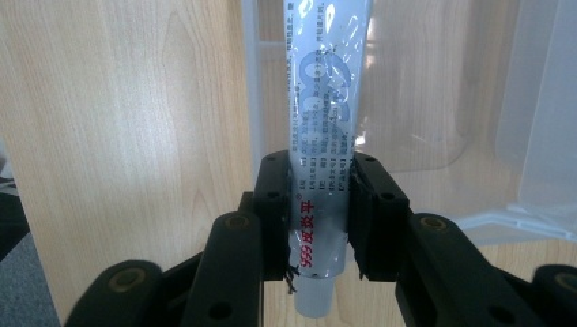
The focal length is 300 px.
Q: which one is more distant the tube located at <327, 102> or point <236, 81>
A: Point <236, 81>.
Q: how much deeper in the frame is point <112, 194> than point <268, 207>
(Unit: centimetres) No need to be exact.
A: Approx. 15 centimetres.
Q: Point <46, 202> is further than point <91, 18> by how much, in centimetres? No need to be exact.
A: Approx. 3 centimetres.
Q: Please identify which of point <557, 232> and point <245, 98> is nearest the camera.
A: Point <245, 98>.
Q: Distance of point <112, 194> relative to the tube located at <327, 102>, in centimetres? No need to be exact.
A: Approx. 21 centimetres.
